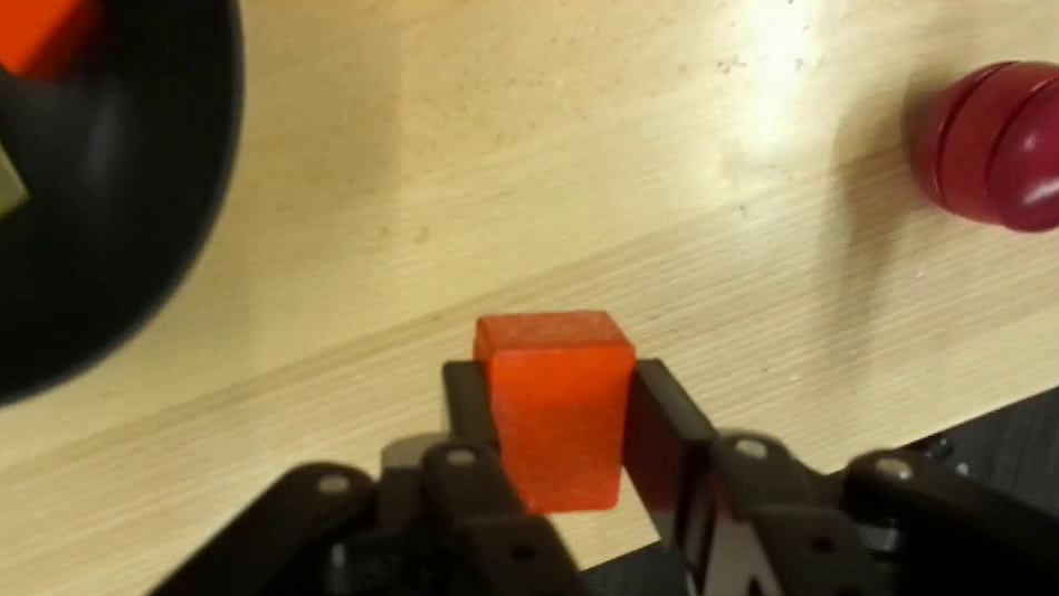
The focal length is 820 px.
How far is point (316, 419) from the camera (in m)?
0.304
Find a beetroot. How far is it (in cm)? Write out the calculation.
Pixel: (1027, 145)
Edge pixels: (1036, 62), (1036, 230)
Size in the image = 230 - 62 = 168 px
Real size: about 5.2 cm
Distance = focal length * real size / size in the image = 820 * 5.2 / 168 = 25.4 cm
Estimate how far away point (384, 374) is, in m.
0.302
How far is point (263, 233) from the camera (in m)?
0.280
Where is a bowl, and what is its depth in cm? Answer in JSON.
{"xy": [111, 270], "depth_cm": 24.0}
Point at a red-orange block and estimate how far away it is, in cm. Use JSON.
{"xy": [562, 438], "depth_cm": 16.2}
